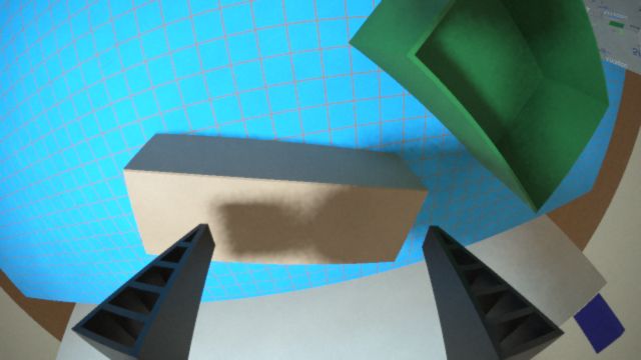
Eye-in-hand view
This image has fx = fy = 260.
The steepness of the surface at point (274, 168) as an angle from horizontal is 90°.
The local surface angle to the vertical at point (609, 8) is 0°.
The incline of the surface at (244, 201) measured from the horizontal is 0°.
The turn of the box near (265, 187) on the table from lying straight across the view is 10°.
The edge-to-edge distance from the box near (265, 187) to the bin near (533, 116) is 4.1 cm.
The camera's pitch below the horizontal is 57°.
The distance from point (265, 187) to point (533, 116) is 22.9 cm.
